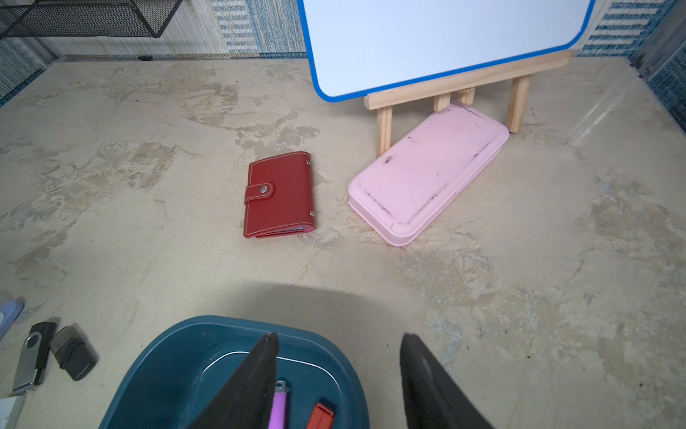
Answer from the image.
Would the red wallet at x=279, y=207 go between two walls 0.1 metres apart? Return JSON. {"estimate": true}
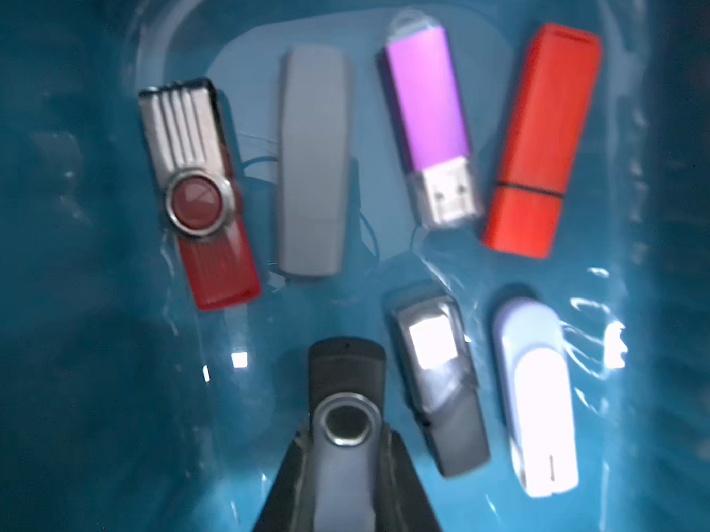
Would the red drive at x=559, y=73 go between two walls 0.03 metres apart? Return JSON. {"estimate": true}
